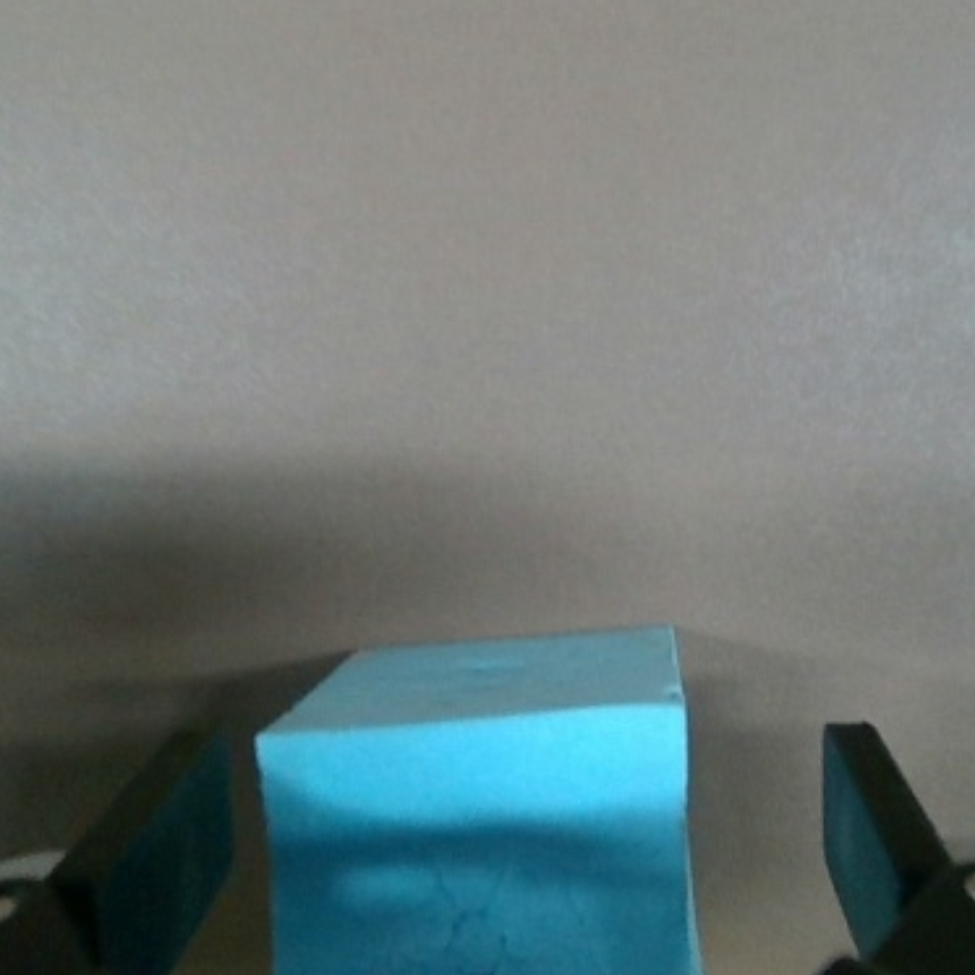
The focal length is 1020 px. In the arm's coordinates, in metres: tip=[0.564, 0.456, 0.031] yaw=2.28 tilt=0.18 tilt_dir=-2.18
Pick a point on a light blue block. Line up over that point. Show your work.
Light blue block: pixel (477, 811)
Spot straight below the gripper: (527, 738)
Gap right in the picture ≈ -0.003 m
Gap up in the picture ≈ -0.001 m
Picture right, in the arm's axes = (cos(yaw), sin(yaw)) = (cos(2.28), sin(2.28)) = (-0.651, 0.759)
Picture up, in the arm's axes = (-sin(yaw), cos(yaw)) = (-0.759, -0.651)
Move = gap right * picture right + gap up * picture up = -0.003 * (-0.651, 0.759) + (-0.001) * (-0.759, -0.651) = (0.003, -0.002) m
Goal = tip + move = (0.564, 0.456) + (0.003, -0.002) = (0.567, 0.454) m
Distance to move = sqrt(0.003^2 + (-0.002)^2) = 0.004 m
Lined up before the move (within 0.02 m)? 0.004 < 0.02, so yes
